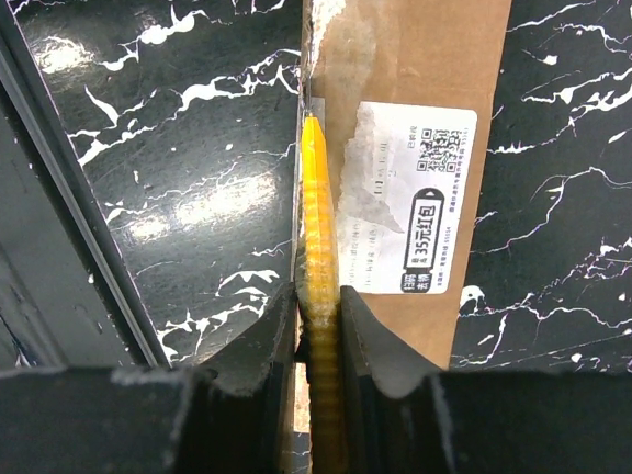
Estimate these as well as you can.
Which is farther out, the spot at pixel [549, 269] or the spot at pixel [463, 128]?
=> the spot at pixel [549, 269]
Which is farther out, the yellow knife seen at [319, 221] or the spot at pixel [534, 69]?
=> the spot at pixel [534, 69]
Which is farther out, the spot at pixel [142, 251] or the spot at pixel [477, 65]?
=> the spot at pixel [142, 251]
